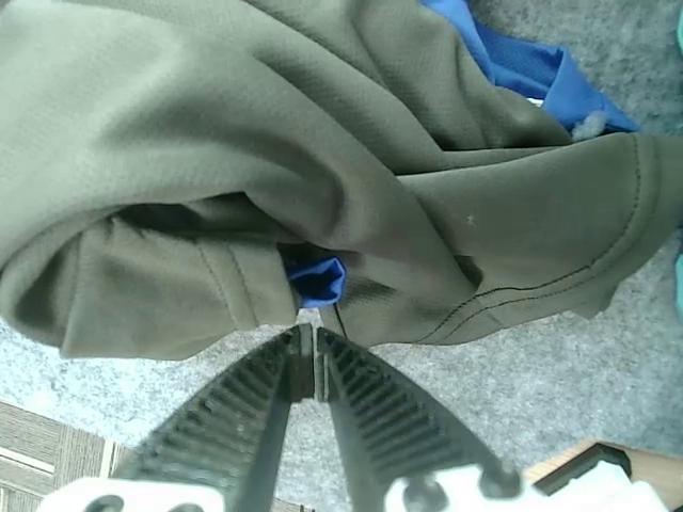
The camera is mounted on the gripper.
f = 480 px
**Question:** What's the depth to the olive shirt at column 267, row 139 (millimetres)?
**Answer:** ~108 millimetres

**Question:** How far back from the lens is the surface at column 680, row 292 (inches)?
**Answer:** ~7.8 inches

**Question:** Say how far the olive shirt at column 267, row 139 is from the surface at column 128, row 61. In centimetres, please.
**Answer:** ~3.3 centimetres

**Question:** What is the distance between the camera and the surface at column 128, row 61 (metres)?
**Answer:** ~0.103 metres

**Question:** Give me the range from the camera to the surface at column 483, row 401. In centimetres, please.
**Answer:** ~22.4 centimetres

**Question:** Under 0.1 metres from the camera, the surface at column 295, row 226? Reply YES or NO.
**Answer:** NO

